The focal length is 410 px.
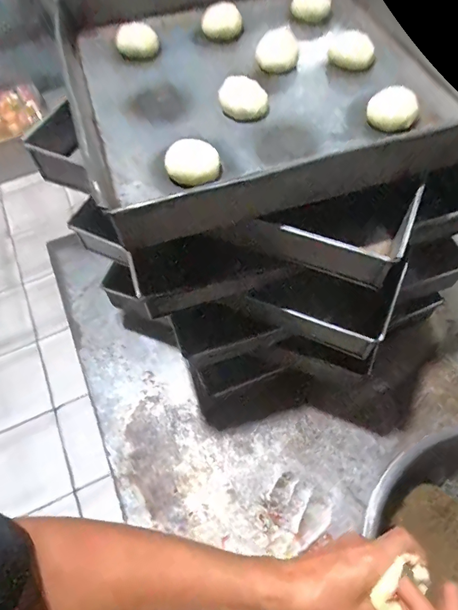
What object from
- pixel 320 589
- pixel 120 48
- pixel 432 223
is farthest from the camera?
pixel 120 48

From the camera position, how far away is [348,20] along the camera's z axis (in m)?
0.59

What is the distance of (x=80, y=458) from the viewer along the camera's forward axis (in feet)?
4.88

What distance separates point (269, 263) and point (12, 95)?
2170 mm

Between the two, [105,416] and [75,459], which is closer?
[105,416]

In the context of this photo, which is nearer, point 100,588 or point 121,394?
point 100,588

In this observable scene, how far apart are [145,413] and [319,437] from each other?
293 mm

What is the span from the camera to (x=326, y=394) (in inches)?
26.36

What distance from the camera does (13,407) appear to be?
150.2cm

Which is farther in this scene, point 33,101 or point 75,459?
point 33,101

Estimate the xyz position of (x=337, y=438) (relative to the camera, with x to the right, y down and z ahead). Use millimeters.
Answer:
(175, 216, 656)

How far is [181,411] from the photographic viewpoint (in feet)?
2.27

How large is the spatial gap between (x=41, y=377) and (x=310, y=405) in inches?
48.15

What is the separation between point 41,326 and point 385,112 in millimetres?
1538

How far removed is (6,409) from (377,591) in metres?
1.49

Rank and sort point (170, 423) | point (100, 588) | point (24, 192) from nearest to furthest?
1. point (100, 588)
2. point (170, 423)
3. point (24, 192)

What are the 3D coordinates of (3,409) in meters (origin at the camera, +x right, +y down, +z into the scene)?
(-0.832, 0.387, 1.506)

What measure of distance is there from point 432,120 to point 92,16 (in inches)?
19.73

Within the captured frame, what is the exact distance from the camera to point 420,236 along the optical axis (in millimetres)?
496

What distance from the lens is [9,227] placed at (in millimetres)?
1967

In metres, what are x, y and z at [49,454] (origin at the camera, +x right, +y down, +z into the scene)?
(-0.652, 0.544, 1.479)

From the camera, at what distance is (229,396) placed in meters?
0.66

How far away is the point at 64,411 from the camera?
58.86 inches
